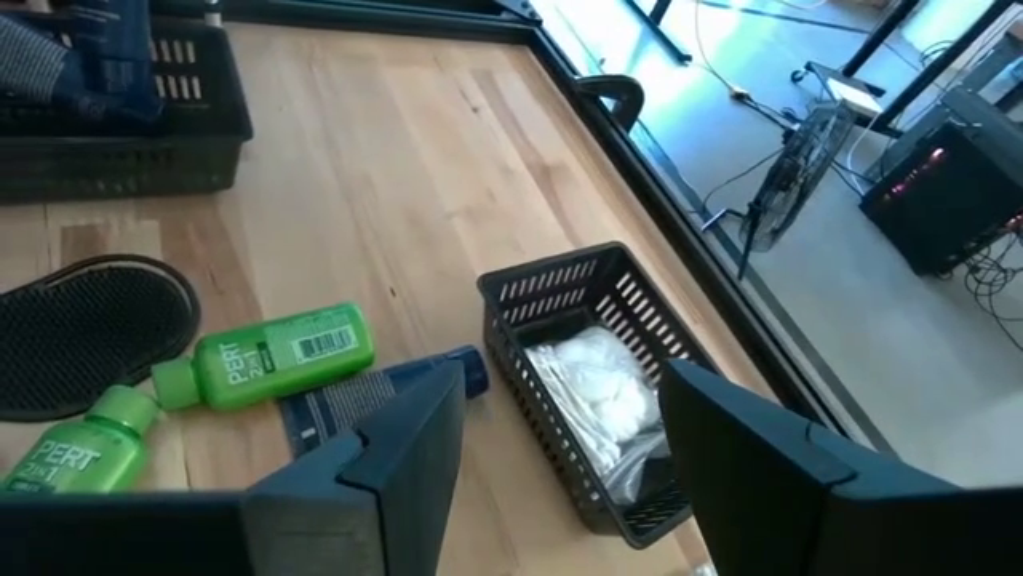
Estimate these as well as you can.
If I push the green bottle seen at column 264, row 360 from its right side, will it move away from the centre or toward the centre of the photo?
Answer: Away from the centre
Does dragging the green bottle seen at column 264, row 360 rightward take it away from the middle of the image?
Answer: No
